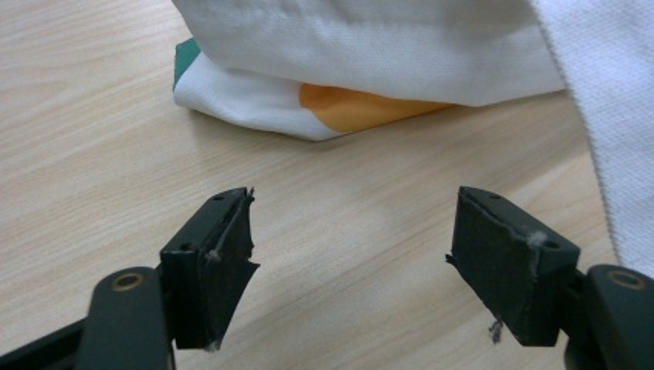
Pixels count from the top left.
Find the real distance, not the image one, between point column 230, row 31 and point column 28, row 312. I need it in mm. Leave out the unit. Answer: 129
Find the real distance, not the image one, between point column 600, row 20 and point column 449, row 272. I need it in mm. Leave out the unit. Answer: 91
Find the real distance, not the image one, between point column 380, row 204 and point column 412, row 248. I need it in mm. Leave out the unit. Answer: 23
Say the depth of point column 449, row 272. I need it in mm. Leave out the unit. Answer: 130
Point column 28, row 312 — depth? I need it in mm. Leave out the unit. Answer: 124
